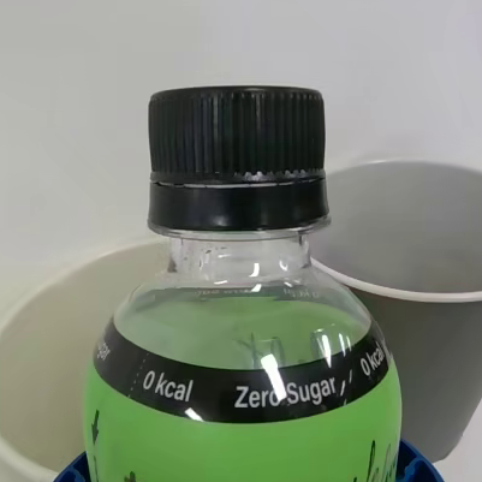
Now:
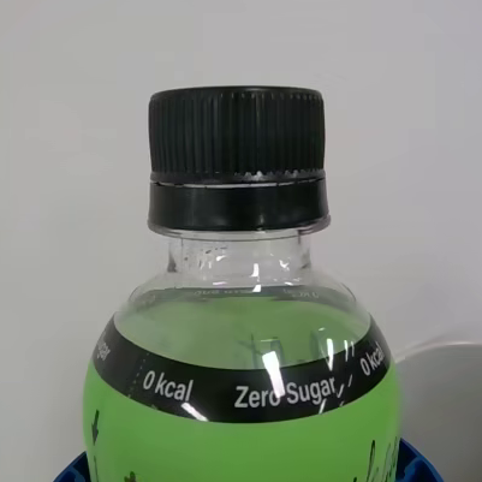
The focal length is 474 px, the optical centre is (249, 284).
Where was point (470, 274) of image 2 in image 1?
[396, 80]
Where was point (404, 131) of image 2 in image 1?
out of view
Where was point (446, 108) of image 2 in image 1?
out of view
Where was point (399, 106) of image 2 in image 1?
out of view
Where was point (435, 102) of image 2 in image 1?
out of view
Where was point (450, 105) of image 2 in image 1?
out of view
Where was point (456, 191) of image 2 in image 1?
out of view
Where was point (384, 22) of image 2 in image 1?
out of view
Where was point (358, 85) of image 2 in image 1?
out of view
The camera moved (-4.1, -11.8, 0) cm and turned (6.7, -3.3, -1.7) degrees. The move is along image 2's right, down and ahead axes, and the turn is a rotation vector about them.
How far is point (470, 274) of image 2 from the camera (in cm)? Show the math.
Same point in image 1: (396, 80)
Lens distortion: small
With the camera's turn undone = (396, 80) rotated by (-6.7, 3.3, 1.7) degrees = (425, 144)
Parallax in y = 144 - 274 = -130 px
Pixels from centre = 144 - 284 = -140 px
Depth = (focal length * move down - pixels from centre * move ahead) / parallax = (474 * (-11.8) - (-140) * 0) / (-130) = (-5593.2 - 0) / (-130) = -5593.2 / (-130) = 43.0 cm
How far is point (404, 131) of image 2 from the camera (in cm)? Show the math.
Same point in image 1: out of view, so can't triangulate
Depth by eye ~ 36.2 cm
